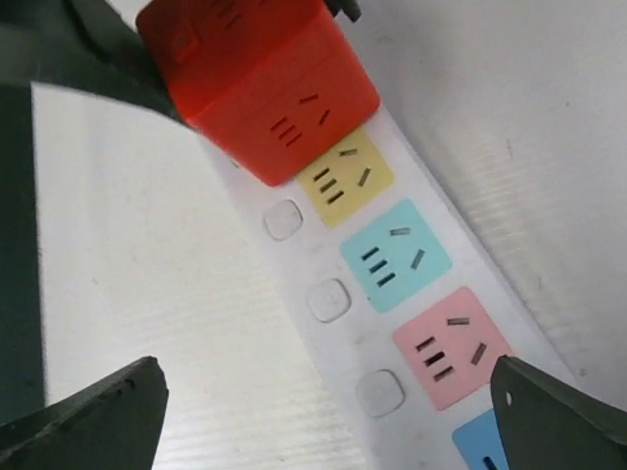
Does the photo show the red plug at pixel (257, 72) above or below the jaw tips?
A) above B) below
A) above
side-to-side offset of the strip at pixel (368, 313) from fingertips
right 1.4 centimeters
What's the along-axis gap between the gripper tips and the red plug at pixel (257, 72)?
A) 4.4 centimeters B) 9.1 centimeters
B) 9.1 centimeters
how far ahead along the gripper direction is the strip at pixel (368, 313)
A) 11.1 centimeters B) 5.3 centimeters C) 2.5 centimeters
B) 5.3 centimeters
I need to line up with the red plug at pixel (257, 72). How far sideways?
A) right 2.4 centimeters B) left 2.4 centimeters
B) left 2.4 centimeters
